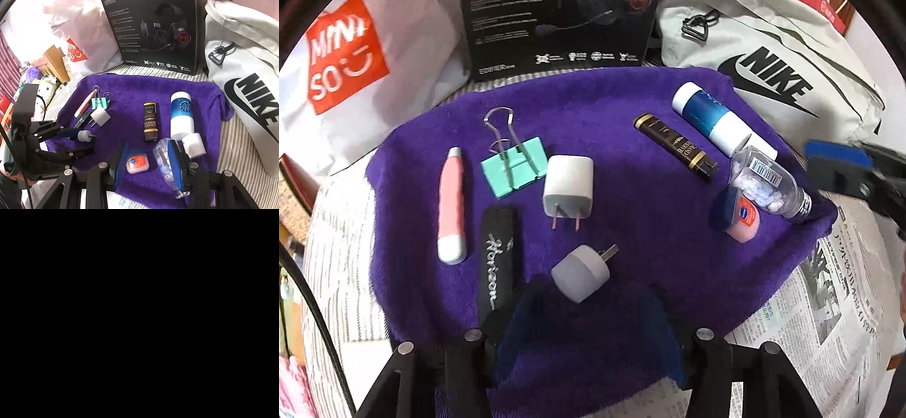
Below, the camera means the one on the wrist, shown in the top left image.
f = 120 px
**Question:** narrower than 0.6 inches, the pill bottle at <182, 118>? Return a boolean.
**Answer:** false

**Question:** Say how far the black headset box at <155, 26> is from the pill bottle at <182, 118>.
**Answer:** 7.5 inches

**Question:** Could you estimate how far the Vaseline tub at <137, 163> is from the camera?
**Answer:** 6.0 inches

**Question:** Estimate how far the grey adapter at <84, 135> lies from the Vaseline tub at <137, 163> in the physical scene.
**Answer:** 4.5 inches

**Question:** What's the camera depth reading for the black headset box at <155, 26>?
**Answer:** 7.7 inches

